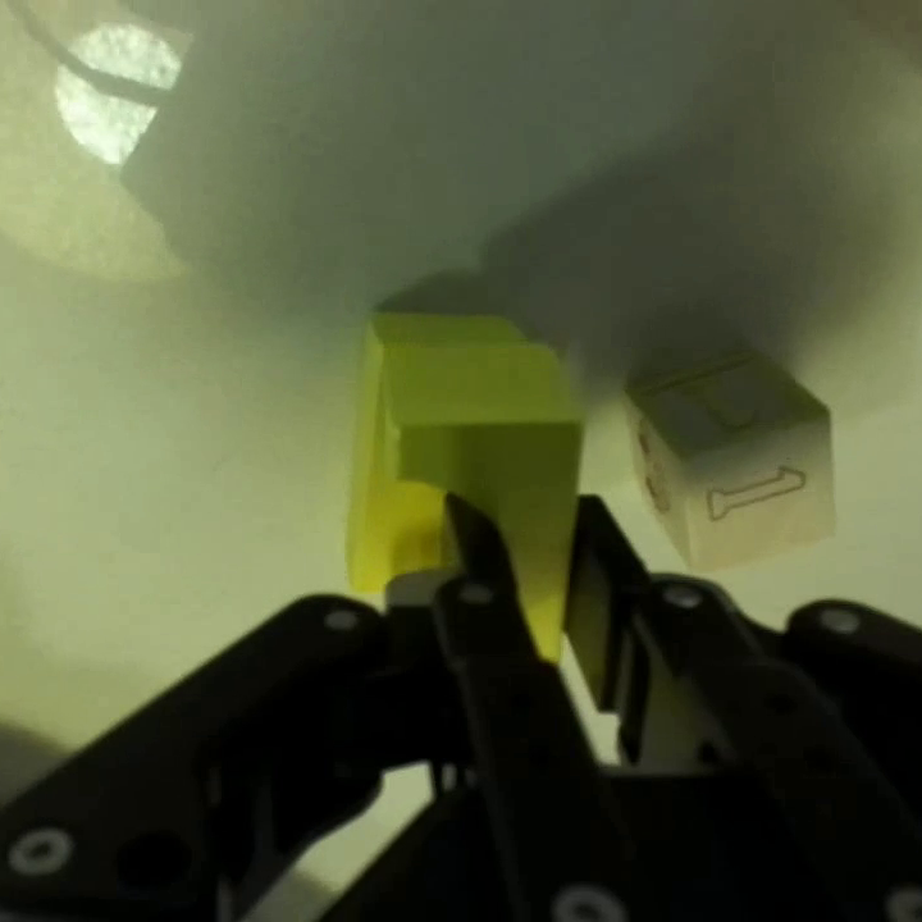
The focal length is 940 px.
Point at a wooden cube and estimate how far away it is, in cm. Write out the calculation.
Pixel: (729, 424)
Edge pixels: (710, 361), (762, 556)
Apparent size = sqrt((762 - 710)^2 + (556 - 361)^2) = 202 px
True size ≈ 4.1 cm
Distance from the camera = focal length * true size / apparent size = 940 * 4.1 / 202 = 19.1 cm
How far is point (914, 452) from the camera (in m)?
0.219
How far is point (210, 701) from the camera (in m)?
0.104
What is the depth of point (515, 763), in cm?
8.8
